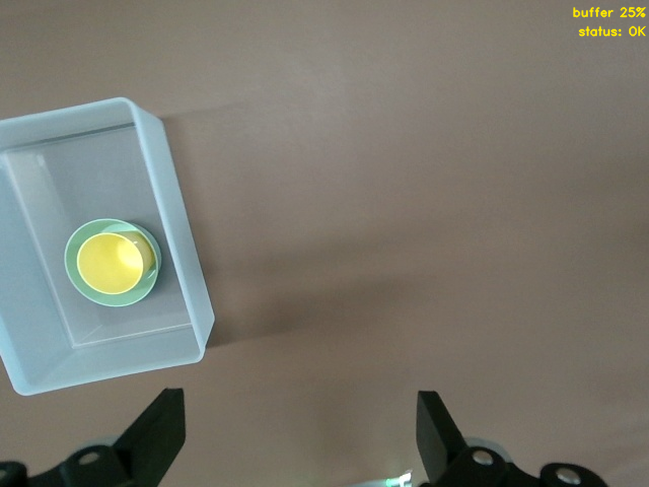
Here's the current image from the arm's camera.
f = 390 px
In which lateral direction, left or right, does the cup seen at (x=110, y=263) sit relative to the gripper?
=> Left.
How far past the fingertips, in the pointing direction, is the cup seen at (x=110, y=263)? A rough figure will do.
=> 34 cm.
